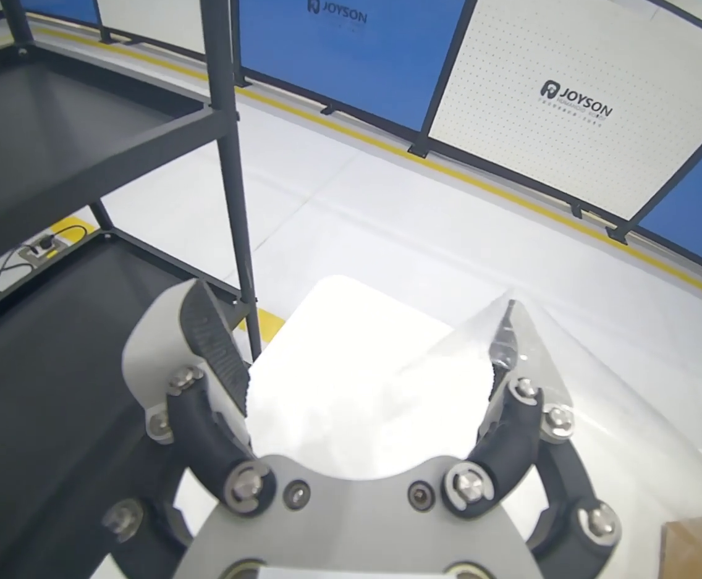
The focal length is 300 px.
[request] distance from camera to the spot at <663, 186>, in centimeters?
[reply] I'd estimate 156.4 cm.
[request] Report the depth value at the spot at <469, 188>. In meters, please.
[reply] Roughly 1.839 m from the viewpoint.
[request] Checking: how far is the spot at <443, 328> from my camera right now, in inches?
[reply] Somewhere near 12.5 in.
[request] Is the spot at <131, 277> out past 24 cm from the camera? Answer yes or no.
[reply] Yes
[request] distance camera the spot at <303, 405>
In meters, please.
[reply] I'd say 0.245 m.
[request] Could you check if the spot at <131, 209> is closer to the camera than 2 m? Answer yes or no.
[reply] Yes
